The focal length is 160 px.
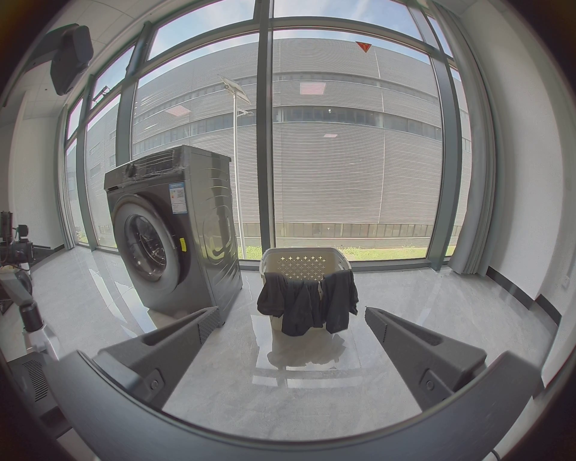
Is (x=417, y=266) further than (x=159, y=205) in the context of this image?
Yes

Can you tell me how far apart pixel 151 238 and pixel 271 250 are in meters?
0.611

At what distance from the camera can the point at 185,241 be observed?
51.4 cm

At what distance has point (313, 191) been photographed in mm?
1047

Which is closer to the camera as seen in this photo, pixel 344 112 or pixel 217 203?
pixel 217 203

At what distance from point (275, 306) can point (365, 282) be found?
0.768 meters

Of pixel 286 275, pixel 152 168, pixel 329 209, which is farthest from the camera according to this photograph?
pixel 329 209

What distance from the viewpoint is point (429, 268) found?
3.541ft

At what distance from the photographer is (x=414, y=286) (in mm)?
901

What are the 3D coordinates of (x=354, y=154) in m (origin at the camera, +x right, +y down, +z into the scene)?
(0.442, -0.512, 0.947)

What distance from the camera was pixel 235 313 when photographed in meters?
0.780

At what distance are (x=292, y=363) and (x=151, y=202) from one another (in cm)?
84.5

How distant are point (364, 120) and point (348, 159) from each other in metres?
0.310

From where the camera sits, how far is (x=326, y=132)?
0.912 metres

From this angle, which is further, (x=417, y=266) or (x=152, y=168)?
(x=417, y=266)

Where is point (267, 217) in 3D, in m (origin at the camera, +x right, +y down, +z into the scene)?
(-0.136, -0.085, 0.987)

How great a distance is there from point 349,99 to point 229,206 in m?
1.040

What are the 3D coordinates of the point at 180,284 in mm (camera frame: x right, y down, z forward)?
(-474, 237, 584)

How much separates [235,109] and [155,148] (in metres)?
0.807

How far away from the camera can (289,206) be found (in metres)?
1.089

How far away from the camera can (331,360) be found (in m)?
0.520

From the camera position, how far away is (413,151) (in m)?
0.894

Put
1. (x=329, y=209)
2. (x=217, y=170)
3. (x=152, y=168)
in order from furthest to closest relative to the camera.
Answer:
(x=329, y=209) > (x=217, y=170) > (x=152, y=168)
